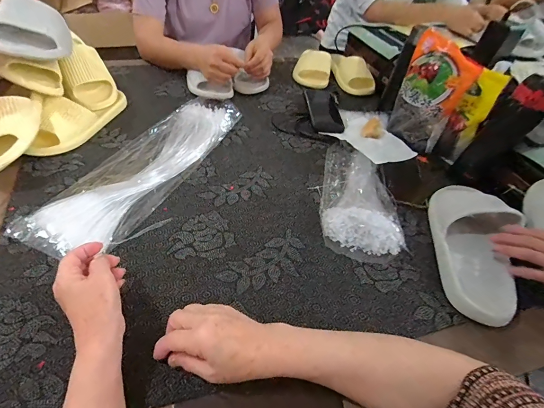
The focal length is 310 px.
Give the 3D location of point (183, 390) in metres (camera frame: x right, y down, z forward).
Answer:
(-0.099, 0.206, 0.339)

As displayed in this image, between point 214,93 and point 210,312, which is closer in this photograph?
point 210,312

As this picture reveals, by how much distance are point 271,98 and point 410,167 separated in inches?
15.24

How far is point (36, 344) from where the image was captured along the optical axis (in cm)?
34.4

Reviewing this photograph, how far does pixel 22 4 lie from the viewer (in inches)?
21.12

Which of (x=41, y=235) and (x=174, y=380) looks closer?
(x=174, y=380)

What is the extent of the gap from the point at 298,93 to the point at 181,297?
63.4cm

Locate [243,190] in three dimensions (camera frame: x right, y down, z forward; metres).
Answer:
(-0.055, -0.024, 0.574)

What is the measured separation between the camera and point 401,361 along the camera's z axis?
0.34m

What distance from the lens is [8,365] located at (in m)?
0.32

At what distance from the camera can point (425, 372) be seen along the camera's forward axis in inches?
13.18

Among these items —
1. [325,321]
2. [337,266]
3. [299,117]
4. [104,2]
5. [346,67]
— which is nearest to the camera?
[325,321]

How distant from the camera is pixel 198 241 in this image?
1.574 ft

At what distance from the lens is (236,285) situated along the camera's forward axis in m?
0.44

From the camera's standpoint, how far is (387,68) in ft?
2.93

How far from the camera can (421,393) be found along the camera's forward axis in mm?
325

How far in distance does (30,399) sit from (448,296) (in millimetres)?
531

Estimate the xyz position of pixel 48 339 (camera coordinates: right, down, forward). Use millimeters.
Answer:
(-265, 160, 350)

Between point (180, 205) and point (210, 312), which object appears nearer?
point (210, 312)

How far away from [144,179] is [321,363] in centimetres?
41.1

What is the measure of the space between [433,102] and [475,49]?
32.5 cm

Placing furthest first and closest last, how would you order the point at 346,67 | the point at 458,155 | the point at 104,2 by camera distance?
the point at 104,2 → the point at 346,67 → the point at 458,155

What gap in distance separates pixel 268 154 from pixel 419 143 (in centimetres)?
33.0
